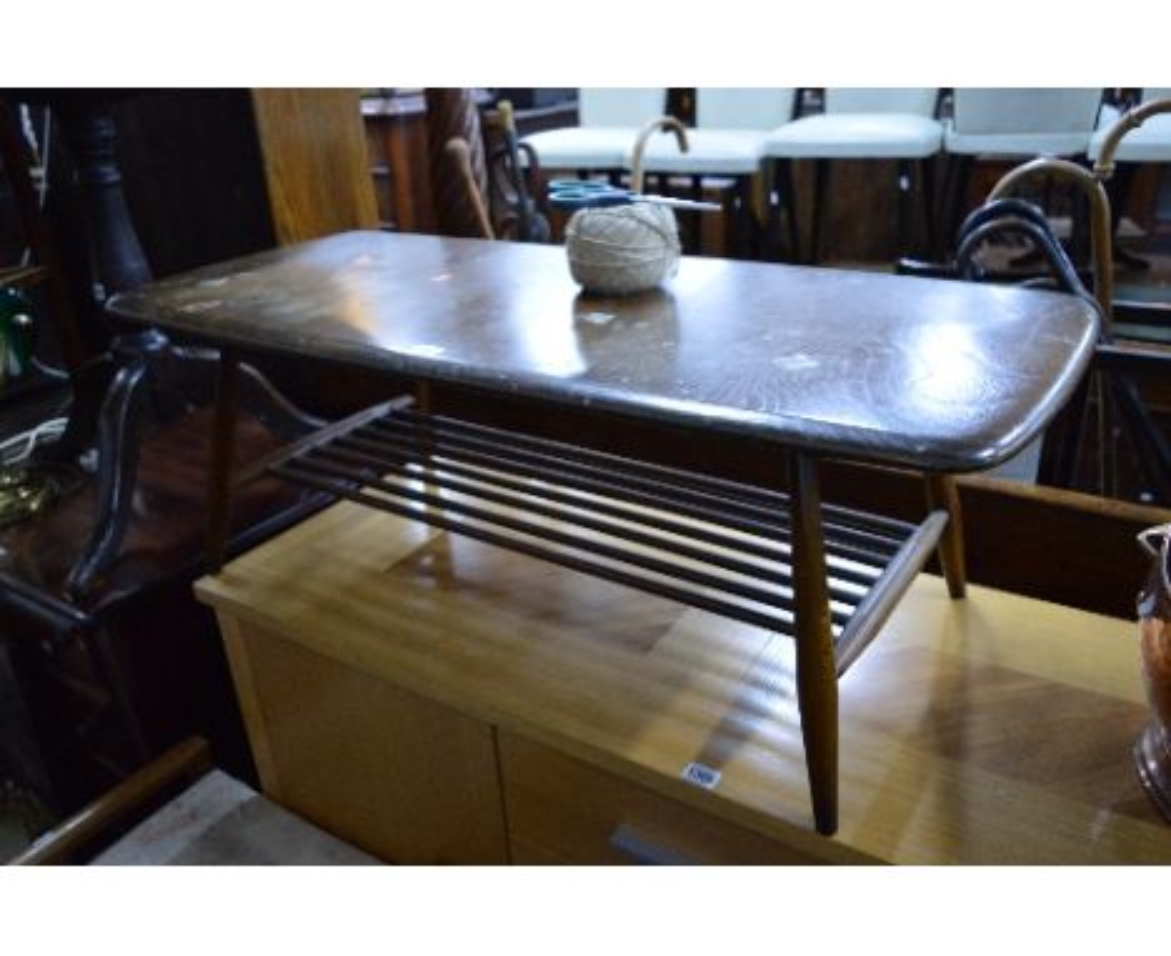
Taking its longest dimension, the upholstered seat cushion located at <854, 136> measures about 0.35m.
The wooden table leg located at <816, 649> is approximately 0.03m in width.
The ball of twine located at <621, 249> measures 0.12m across.
Based on the photo, the length of the wooden table leg located at <816, 649> is estimated at 0.36m.
